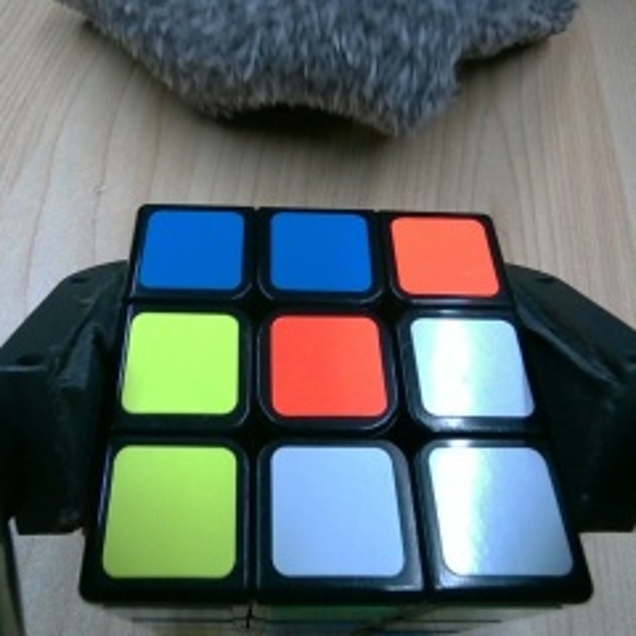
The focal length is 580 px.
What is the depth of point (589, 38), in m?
0.22
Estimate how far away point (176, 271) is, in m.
0.09
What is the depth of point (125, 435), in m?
0.08
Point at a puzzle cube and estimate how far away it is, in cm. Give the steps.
Location: (327, 398)
Opposite edges: (110, 415), (544, 424)
Apparent span = √((544 - 110)² + (424 - 415)²) = 434 px
Real span ≈ 5.9 cm
Depth = focal length · real span / apparent span = 580 · 5.9 / 434 = 7.9 cm
